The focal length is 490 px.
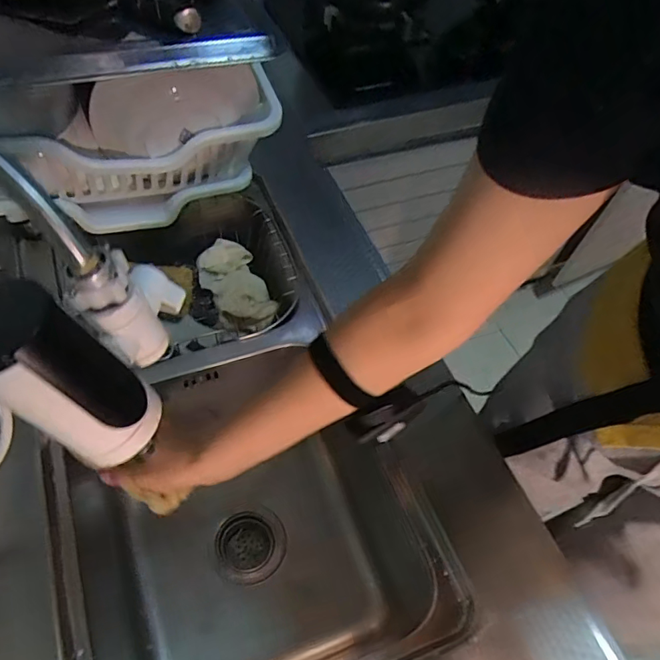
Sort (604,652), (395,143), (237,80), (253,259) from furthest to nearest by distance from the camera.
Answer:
1. (395,143)
2. (253,259)
3. (237,80)
4. (604,652)

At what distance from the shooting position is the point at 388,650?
18.02 inches

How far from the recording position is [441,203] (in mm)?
1187

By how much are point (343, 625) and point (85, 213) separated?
2.238 feet

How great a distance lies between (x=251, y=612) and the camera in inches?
24.66

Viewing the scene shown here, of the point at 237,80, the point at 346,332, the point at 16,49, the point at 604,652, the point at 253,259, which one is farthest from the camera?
the point at 253,259

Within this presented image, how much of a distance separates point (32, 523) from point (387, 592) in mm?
450

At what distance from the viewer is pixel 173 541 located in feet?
2.149

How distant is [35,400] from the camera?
0.884 feet

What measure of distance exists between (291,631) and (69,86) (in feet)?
2.339

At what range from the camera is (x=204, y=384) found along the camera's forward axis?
2.148 ft

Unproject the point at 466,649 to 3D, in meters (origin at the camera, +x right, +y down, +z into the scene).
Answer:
(0.127, 0.301, 0.449)

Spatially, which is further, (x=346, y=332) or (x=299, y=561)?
(x=299, y=561)

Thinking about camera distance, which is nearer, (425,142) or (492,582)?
(492,582)

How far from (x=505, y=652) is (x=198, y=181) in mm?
730

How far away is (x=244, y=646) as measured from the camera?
598mm

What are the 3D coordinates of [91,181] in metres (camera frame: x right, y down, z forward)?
(-0.342, -0.210, 0.699)

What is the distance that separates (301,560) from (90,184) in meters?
0.615

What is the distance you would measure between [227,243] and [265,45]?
0.992 feet

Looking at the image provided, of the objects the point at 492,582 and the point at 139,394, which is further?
the point at 492,582

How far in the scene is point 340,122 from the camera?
3.013 feet

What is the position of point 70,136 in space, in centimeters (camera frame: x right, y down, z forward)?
(-34.1, -25.1, 64.3)

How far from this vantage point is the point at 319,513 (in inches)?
27.53
